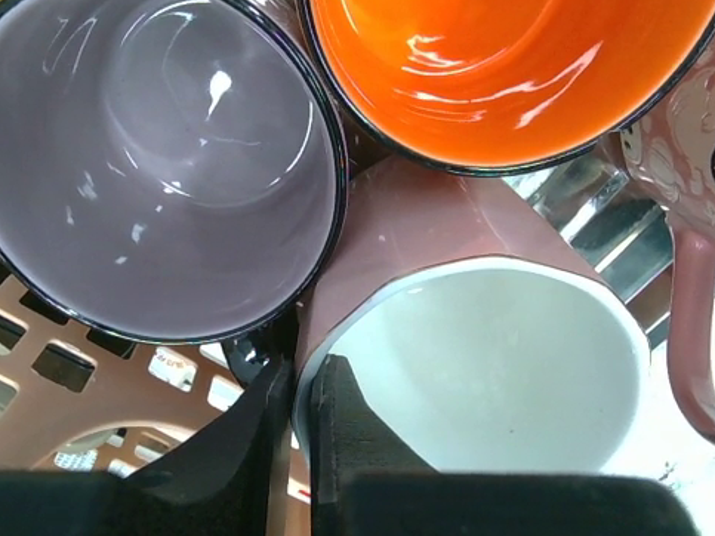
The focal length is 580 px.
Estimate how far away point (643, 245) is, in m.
0.23
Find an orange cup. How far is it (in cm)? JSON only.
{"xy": [487, 52], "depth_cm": 18.6}
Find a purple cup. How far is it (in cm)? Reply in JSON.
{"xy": [148, 141], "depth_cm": 20.4}
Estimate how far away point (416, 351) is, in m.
0.19
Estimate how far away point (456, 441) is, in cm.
17.2
